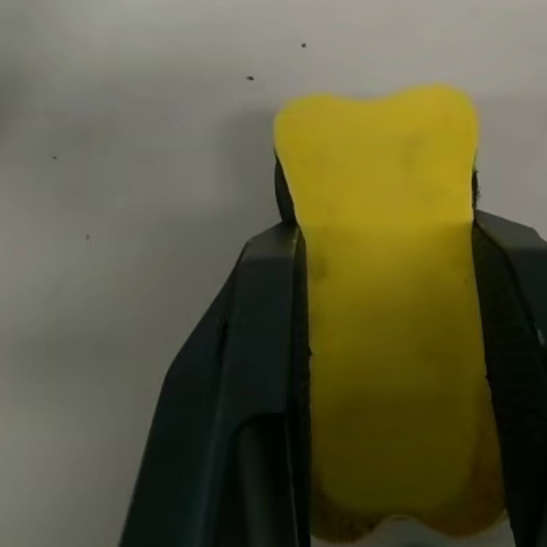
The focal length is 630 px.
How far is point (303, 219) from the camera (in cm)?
9.3
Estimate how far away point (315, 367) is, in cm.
8.4
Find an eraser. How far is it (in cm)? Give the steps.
Location: (386, 280)
Endpoints: (374, 100), (403, 516)
Apparent size = √((403 − 374)² + (516 − 100)²) = 417 px
Physical size ≈ 6.1 cm
Distance from the camera = focal length × physical size ÷ apparent size = 630 × 6.1 ÷ 417 = 9.2 cm
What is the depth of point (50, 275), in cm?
10.6
